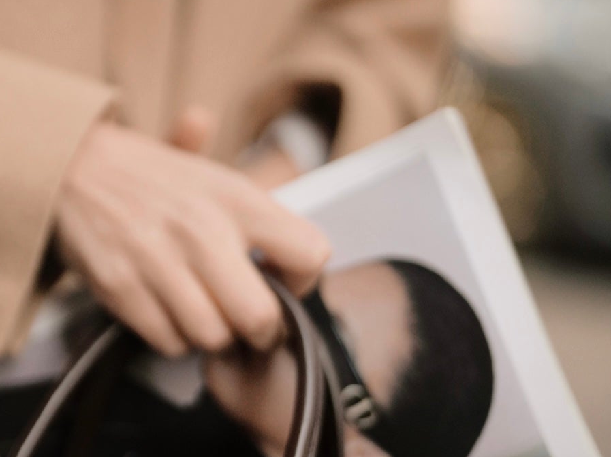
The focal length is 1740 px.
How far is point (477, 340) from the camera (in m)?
0.785
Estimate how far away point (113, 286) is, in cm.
76.6
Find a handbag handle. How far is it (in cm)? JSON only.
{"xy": [298, 428], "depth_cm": 72.3}
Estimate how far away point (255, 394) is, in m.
0.808
